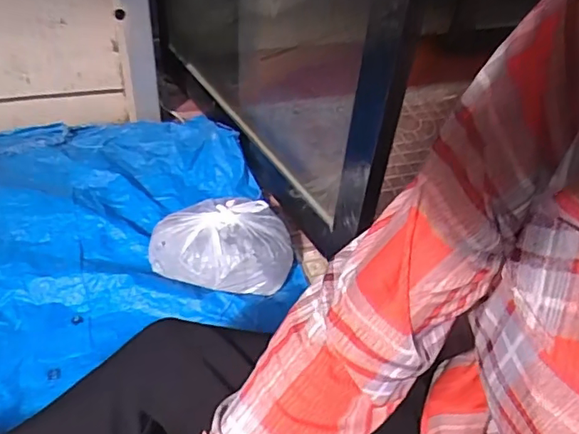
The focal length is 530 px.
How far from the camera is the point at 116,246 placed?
109.1 cm

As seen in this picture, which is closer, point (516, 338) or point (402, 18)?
point (516, 338)

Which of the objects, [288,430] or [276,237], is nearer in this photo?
[288,430]

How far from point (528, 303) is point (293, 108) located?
4.703ft

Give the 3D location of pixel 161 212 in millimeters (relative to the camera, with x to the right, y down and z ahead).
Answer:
(-286, -10, 1188)

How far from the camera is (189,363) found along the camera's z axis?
572 mm

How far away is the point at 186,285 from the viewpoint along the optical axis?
1.017 metres

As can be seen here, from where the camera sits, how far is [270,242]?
1.041 meters

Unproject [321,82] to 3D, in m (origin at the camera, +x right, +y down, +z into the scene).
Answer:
(0.107, -0.452, 1.787)

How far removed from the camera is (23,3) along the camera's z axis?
3.773 feet

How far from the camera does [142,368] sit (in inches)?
23.54

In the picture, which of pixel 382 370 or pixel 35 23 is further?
pixel 35 23

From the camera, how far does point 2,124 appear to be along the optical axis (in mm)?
1330

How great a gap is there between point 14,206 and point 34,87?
32.3cm

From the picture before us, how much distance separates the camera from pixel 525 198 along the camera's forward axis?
25.3 cm

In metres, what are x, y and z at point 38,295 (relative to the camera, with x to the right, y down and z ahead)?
(-0.463, 0.145, 0.985)

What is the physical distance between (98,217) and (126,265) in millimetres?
147

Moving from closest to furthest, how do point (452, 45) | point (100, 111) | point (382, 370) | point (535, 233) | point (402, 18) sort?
1. point (535, 233)
2. point (382, 370)
3. point (402, 18)
4. point (100, 111)
5. point (452, 45)

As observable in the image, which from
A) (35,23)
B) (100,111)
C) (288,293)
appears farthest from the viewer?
(100,111)

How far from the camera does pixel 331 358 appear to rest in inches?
14.17

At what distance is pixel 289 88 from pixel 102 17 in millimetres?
648

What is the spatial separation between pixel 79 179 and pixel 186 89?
1.394 ft

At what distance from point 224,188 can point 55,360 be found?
1.808 ft
